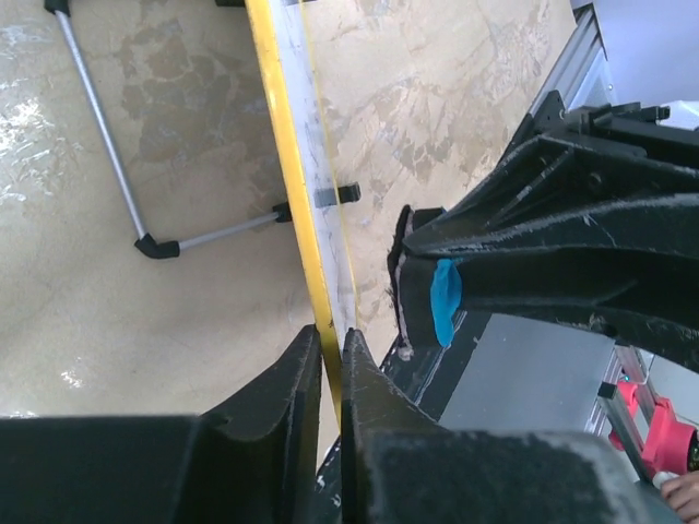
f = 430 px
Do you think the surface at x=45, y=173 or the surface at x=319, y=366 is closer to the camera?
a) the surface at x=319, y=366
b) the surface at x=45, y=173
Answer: a
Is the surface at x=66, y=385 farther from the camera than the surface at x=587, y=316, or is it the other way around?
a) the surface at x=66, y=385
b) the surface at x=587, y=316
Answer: a
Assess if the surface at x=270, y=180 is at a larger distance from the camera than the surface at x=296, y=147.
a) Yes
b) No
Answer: a
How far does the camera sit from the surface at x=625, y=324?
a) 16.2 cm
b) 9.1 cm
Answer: a
